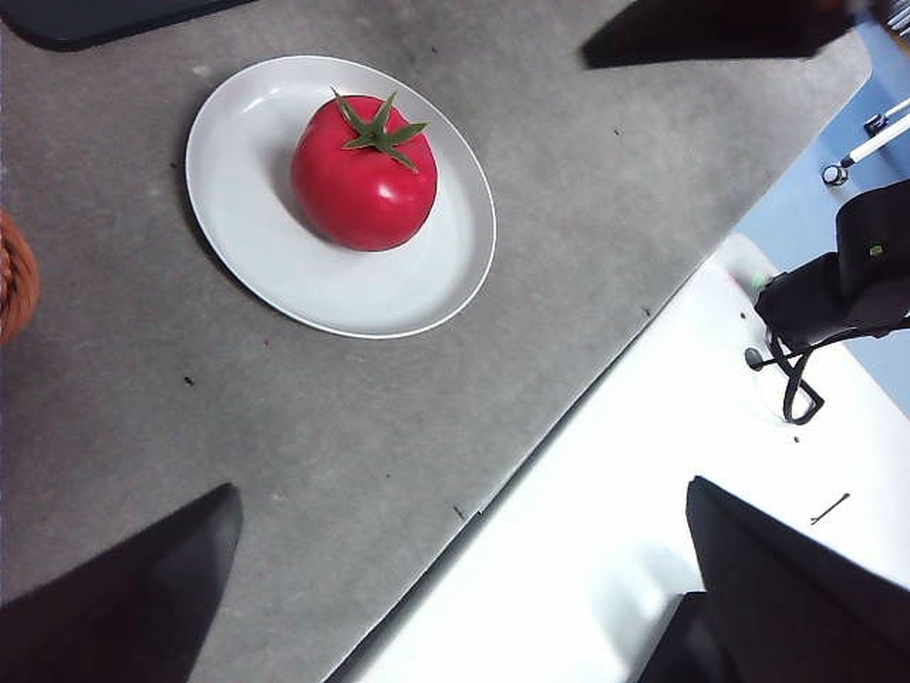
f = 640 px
Input: Guess how far the tomato seen at (361, 167) is from the lens. In inches, please.
Output: approximately 13.0 inches
Input: In the gripper's camera frame: up or down to point at the tomato seen at (361, 167)?
Output: up
Input: Determine the left-right offset of the plate seen at (403, 290) from the fingertips. In inches, please.
Output: left by 1.5 inches
Input: How far must the arm move sideways so the gripper is aligned with the tomato seen at (361, 167), in inches?
Output: left by 2.1 inches
Input: Along the approach vector, what's the offset from the TCP to the plate seen at (403, 290), in inches?
Output: approximately 10.7 inches
